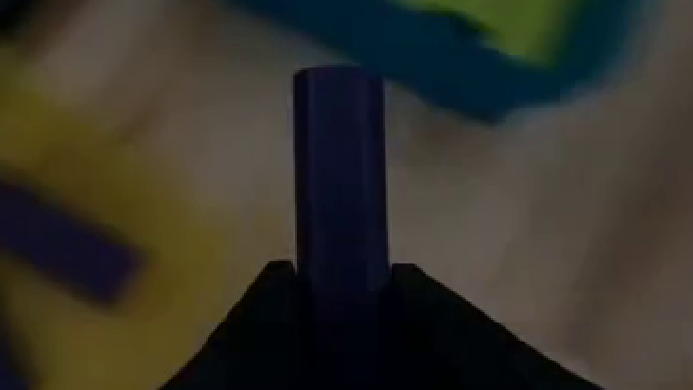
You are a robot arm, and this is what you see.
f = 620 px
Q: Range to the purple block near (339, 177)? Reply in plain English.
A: From the viewpoint of this photo, the purple block near (339, 177) is 91 millimetres away.
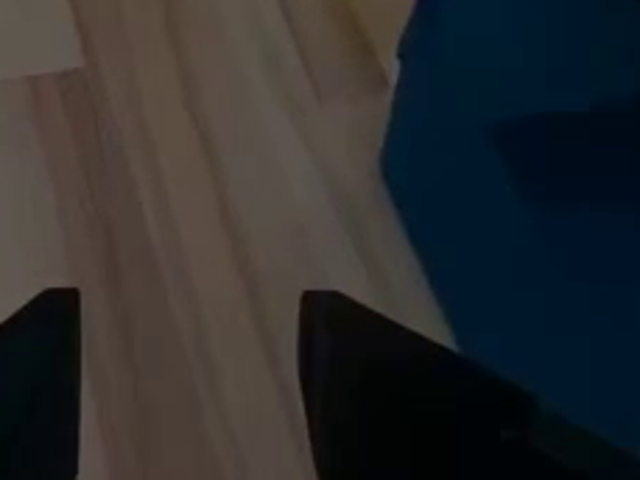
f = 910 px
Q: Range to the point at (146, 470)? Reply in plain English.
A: From the viewpoint of this photo, the point at (146, 470) is 233 millimetres away.
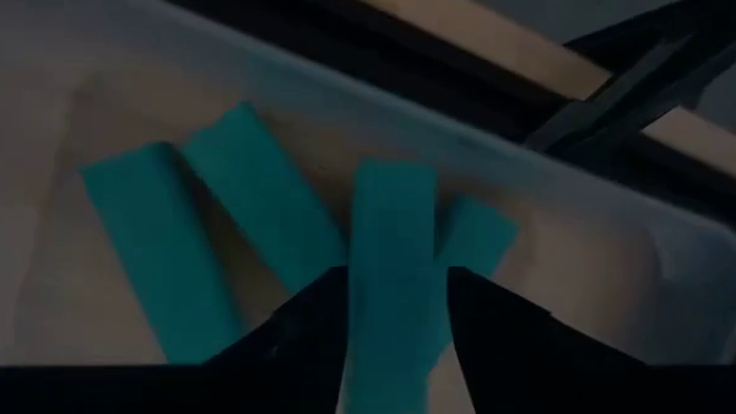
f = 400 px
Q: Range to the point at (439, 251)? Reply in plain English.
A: From the viewpoint of this photo, the point at (439, 251) is 131 millimetres away.
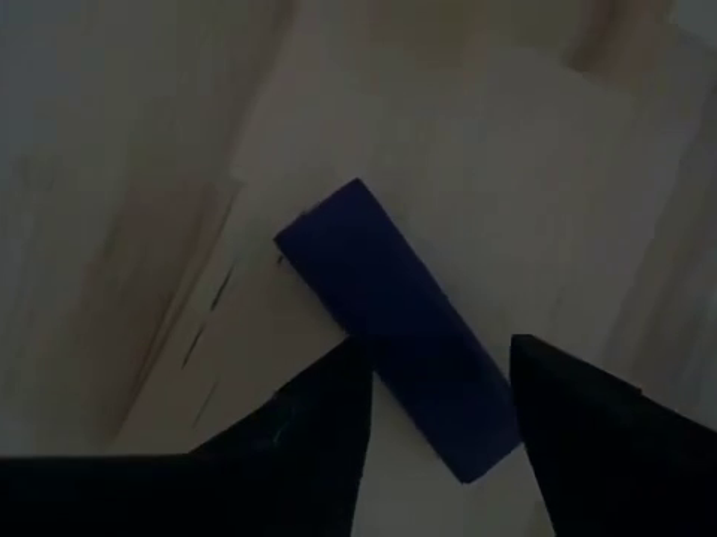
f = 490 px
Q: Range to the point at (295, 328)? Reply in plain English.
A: From the viewpoint of this photo, the point at (295, 328) is 124 millimetres away.
